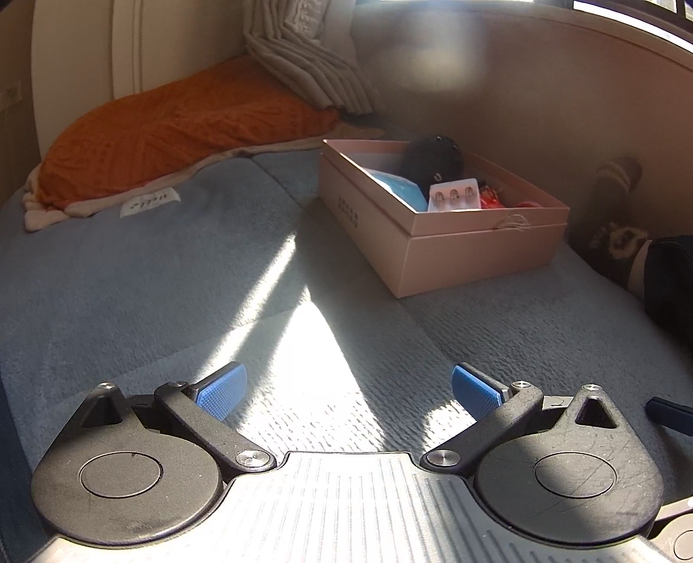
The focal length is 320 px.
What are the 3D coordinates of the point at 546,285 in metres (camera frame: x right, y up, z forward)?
(0.189, 0.000, 0.267)

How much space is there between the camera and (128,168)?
0.41 metres

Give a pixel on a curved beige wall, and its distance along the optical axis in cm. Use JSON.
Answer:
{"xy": [542, 95], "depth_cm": 39.0}

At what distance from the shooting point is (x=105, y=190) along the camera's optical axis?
38.9 cm

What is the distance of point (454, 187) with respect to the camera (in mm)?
282

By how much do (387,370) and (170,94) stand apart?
2.371 ft

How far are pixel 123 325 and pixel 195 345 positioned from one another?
6.7cm

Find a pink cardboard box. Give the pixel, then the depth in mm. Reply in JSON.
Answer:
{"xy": [475, 246], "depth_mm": 236}

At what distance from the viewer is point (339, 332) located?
0.713ft

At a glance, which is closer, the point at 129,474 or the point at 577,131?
the point at 129,474

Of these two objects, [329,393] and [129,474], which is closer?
[129,474]

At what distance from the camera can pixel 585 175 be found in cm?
38.8

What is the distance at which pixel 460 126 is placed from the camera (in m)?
0.55

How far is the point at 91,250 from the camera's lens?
276mm

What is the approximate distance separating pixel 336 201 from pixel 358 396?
0.687 ft

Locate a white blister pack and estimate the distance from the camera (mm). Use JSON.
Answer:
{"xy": [455, 194], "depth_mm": 278}

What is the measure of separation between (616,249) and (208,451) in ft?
1.42

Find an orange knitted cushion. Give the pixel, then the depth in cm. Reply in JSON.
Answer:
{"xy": [173, 130], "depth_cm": 44.4}

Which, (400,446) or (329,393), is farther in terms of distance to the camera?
(329,393)

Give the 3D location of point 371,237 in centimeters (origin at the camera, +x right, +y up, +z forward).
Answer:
(2.0, 3.9, 26.1)

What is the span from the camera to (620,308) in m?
0.24

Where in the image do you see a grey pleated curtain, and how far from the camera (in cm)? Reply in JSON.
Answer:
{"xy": [312, 61], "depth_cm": 54.4}
